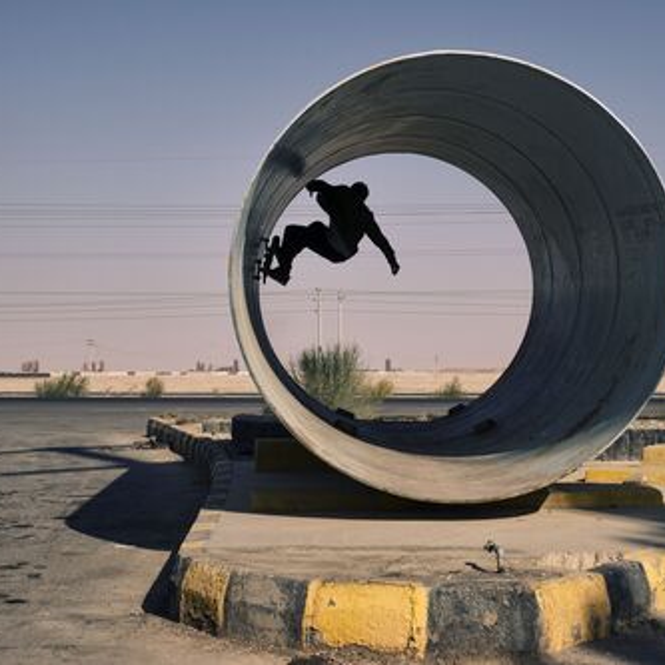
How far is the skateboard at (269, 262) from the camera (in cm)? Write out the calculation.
Edge pixels: (272, 236), (265, 283)
Real span: about 31.4 cm
Span in the image = sqrt((272 - 265)^2 + (283 - 236)^2) = 48 px
Focal length: about 1400 px
Depth = focal length * real span / span in the image = 1400 * 31.4 / 48 = 915.8 cm
